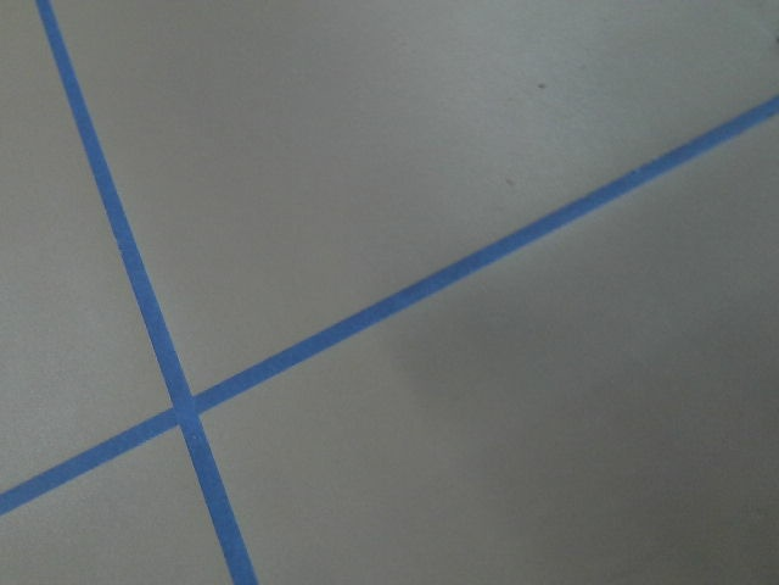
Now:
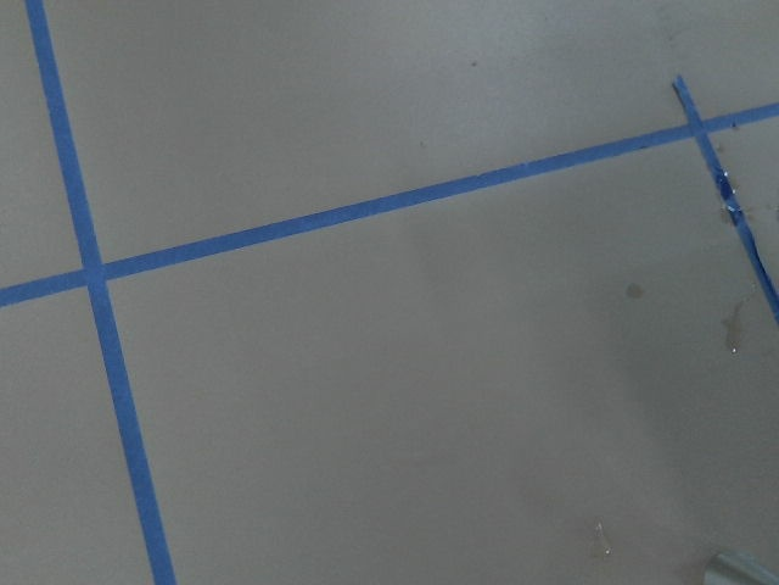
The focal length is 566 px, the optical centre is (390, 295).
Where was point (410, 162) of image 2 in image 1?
[501, 204]
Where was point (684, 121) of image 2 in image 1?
out of view
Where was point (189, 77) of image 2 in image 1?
[248, 184]
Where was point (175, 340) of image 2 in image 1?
[284, 467]
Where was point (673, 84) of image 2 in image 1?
[777, 39]
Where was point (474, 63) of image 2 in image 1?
[541, 86]
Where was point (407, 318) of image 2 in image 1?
[549, 380]
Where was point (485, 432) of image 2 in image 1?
[697, 505]
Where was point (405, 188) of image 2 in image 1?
[504, 232]
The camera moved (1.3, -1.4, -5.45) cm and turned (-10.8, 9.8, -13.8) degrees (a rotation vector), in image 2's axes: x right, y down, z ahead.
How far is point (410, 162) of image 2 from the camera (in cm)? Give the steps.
Same point in image 1: (501, 204)
Lens distortion: small
Without the rotation = (501, 204) rotated by (10.8, -9.8, 13.8) degrees = (438, 113)
Disparity in y = 113 - 162 = -49 px
Pixels from centre = 113 - 295 = -182 px
Depth = (focal length * move down - pixels from centre * move ahead) / disparity = (566 * (-1.4) - (-182) * (-5.45)) / (-49) = (-792.4 - 991.9) / (-49) = -1784.3 / (-49) = 36.4 cm
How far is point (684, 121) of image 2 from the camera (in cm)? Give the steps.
Same point in image 1: out of view, so can't triangulate
Depth by eye ≈ 39.5 cm
